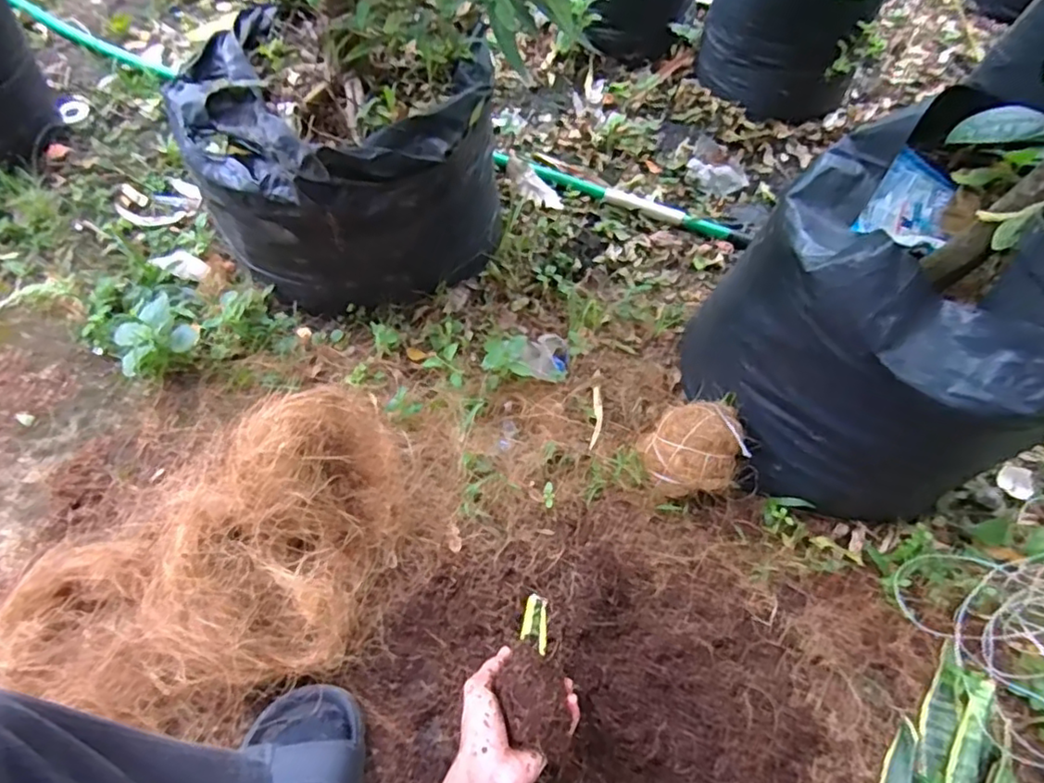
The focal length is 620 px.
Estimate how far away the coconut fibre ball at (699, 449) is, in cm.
67.9
